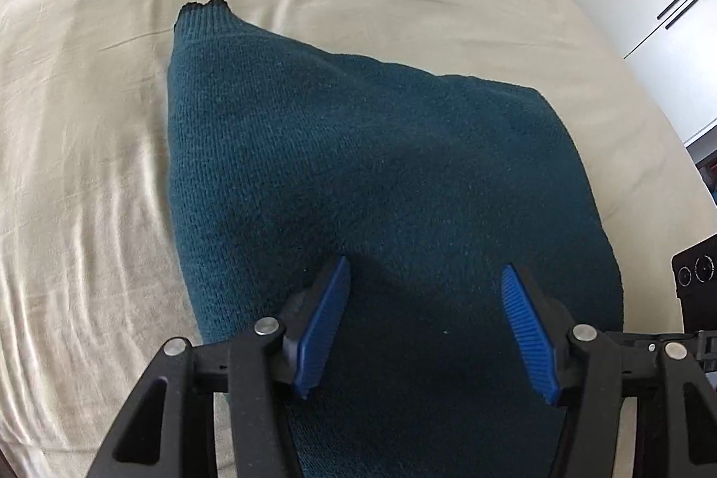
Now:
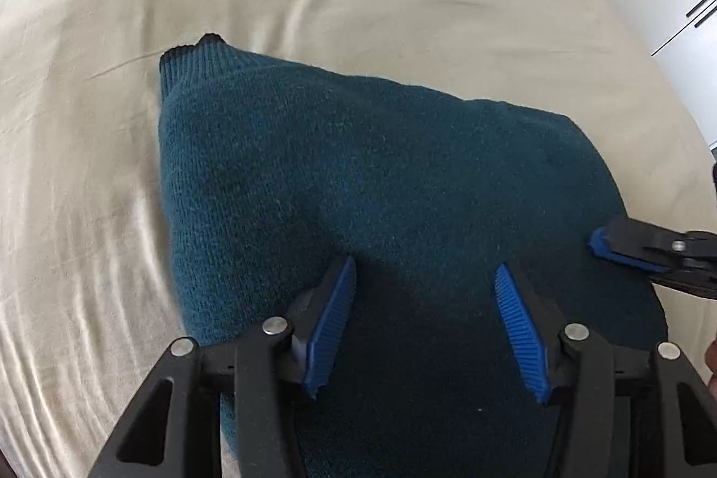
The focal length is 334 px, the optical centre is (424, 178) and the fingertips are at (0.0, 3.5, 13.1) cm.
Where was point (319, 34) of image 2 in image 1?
[304, 22]
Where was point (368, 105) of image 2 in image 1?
[351, 78]
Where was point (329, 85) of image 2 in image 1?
[318, 58]
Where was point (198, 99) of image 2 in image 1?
[206, 48]
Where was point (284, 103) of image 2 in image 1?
[282, 62]
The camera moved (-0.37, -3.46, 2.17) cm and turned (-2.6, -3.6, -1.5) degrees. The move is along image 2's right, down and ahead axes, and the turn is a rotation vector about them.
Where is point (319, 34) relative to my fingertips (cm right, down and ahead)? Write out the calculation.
Same point in image 1: (304, 22)
Lens distortion: too large to triangulate
Estimated depth ≈ 19.8 cm
Right of the camera ≈ -6.9 cm
Down from the camera ≈ -9.5 cm
From the fingertips = (right, down, depth) − fingertips = (-6.9, -9.5, 19.8) − (0.0, 3.5, 13.1) = (-6.9, -13.0, 6.7) cm
If I closed now, would that point be between the fingertips? no
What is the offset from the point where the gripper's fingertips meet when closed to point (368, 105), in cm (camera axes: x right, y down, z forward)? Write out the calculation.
Same point in image 1: (351, 78)
Lens distortion: too large to triangulate
Estimated depth ≈ 15.0 cm
Right of the camera = (x − centre x) × depth ÷ focal length = (368 − 424) × 15.0 ÷ 334 = -2.5 cm
Down from the camera = (y − centre y) × depth ÷ focal length = (105 − 178) × 15.0 ÷ 334 = -3.3 cm
From the fingertips = (right, down, depth) − fingertips = (-2.5, -3.3, 15.0) − (0.0, 3.5, 13.1) = (-2.5, -6.8, 1.9) cm
If I closed now, would that point be between the fingertips? no
